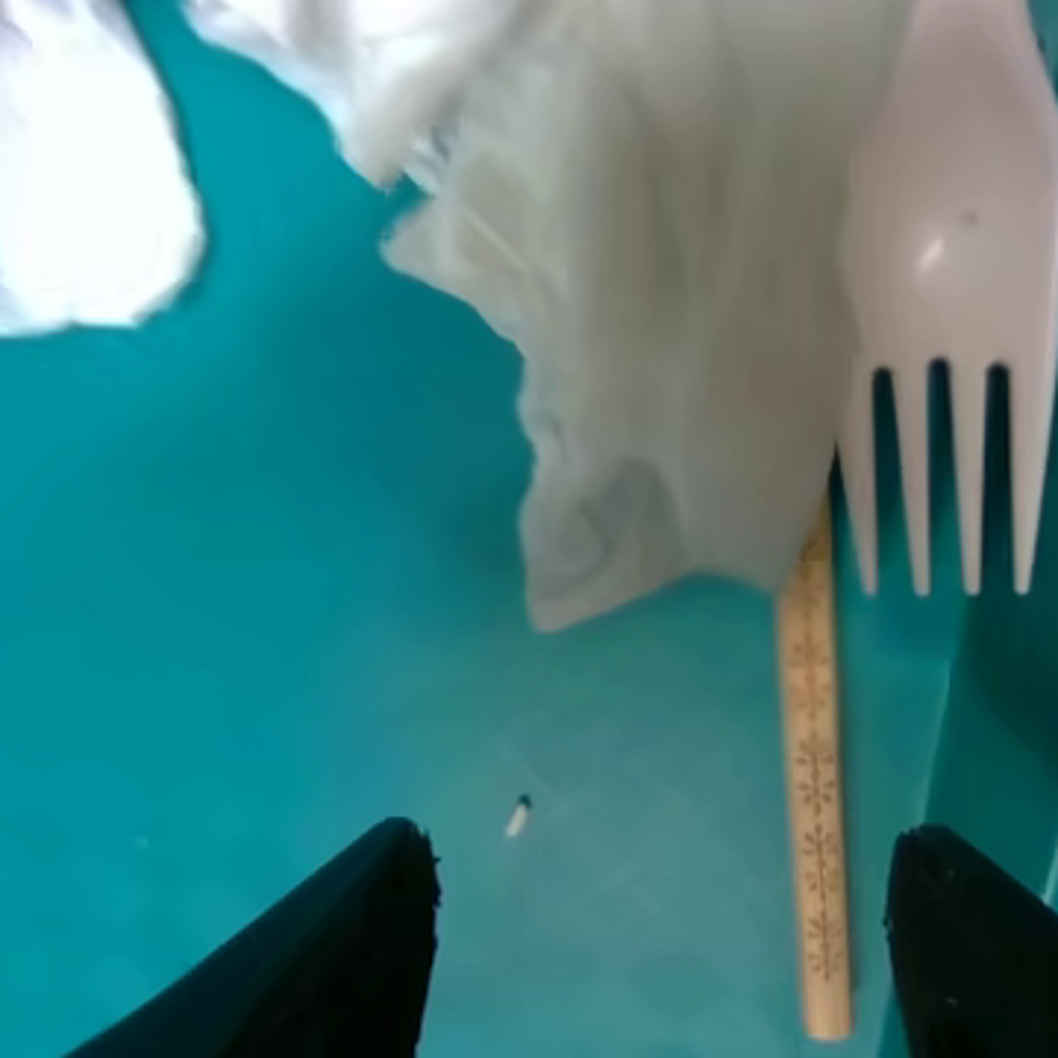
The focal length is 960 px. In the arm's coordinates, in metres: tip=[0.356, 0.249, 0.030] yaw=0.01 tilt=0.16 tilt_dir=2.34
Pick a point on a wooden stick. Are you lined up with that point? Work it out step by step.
Wooden stick: pixel (815, 768)
Spot straight below the gripper: (685, 720)
Error right in the picture ≈ 0.017 m
Error up in the picture ≈ -0.005 m
Picture right, in the arm's axes = (cos(yaw), sin(yaw)) = (cos(0.01), sin(0.01)) = (1.000, 0.010)
Picture up, in the arm's axes = (-sin(yaw), cos(yaw)) = (-0.010, 1.000)
Move = error right * picture right + error up * picture up = 0.017 * (1.000, 0.010) + (-0.005) * (-0.010, 1.000) = (0.017, -0.005) m
New position = tip + move = (0.356, 0.249) + (0.017, -0.005) = (0.373, 0.244) m
Distance to move = sqrt(0.017^2 + (-0.005)^2) = 0.018 m
Lined up (within 0.02 m)? 0.018 < 0.02, so yes
